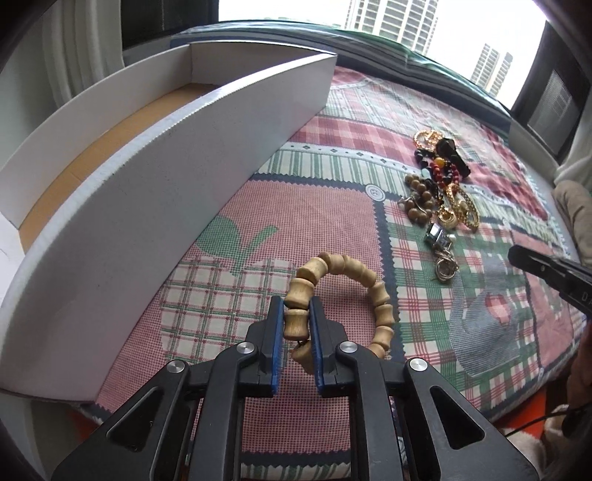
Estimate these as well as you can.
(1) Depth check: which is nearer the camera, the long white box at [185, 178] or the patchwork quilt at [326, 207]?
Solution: The long white box
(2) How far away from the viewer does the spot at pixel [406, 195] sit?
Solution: 9.4 inches
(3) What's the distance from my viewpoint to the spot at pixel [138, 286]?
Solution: 4.8 inches
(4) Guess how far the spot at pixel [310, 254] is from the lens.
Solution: 7.1 inches
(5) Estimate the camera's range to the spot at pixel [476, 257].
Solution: 7.9 inches
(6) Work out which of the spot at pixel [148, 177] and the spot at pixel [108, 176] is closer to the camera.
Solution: The spot at pixel [108, 176]
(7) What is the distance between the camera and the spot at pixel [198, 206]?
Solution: 6.2 inches
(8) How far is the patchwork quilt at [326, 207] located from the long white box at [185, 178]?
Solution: 5.0 inches
